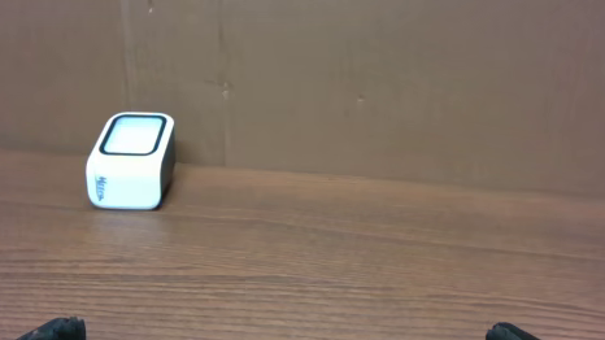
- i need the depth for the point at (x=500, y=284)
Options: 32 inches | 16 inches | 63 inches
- 16 inches
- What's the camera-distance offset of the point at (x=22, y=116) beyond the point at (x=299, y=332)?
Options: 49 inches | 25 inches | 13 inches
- 13 inches
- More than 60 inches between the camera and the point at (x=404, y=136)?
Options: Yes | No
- No
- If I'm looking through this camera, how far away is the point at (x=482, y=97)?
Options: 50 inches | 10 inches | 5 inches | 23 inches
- 23 inches
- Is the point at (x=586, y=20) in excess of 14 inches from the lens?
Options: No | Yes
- Yes
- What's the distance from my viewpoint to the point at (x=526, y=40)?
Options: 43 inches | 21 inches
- 21 inches
